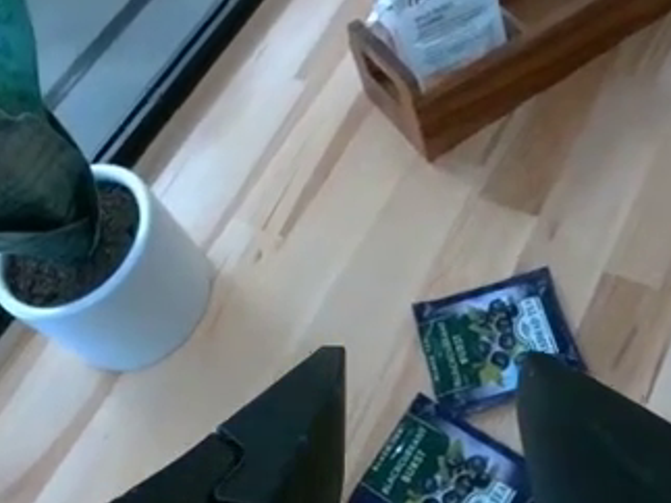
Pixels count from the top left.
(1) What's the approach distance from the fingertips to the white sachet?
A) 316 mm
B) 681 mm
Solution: A
